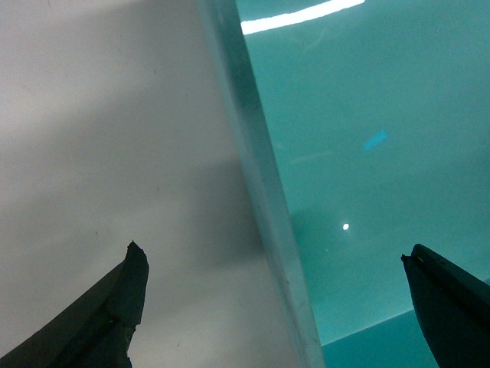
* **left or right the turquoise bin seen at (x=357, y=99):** Right.
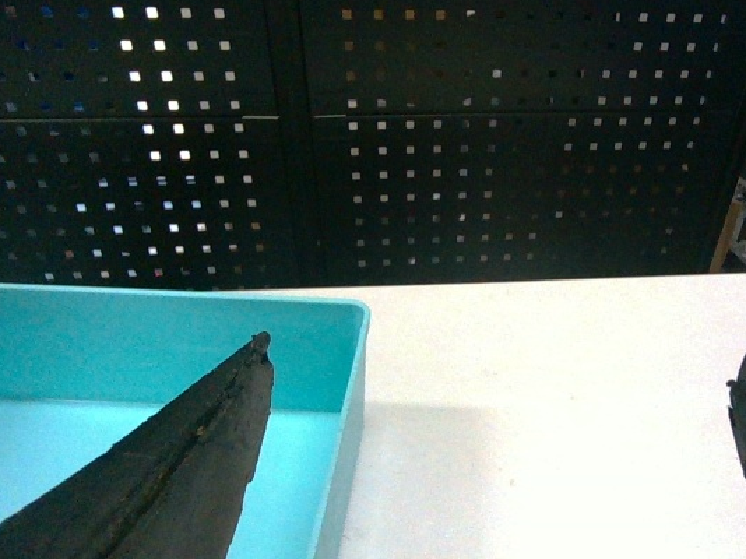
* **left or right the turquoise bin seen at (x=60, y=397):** Left.
